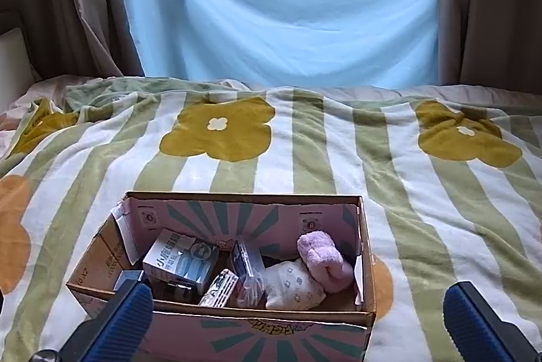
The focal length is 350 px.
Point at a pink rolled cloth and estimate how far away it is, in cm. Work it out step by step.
Location: (324, 256)
Opposite edges: (310, 272), (339, 251)
Span in the image = √((339 − 310)² + (272 − 251)²) = 36 px
Real span ≈ 3.9 cm
Depth = focal length × real span / span in the image = 350 × 3.9 / 36 = 37.9 cm
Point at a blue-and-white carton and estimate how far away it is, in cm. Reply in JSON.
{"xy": [182, 261], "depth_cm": 42.0}
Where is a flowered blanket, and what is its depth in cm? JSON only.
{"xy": [494, 196], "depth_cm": 54.0}
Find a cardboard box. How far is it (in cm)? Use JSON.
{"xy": [261, 341], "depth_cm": 29.9}
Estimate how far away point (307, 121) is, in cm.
76.9
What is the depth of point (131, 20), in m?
1.048
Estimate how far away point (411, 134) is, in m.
0.719
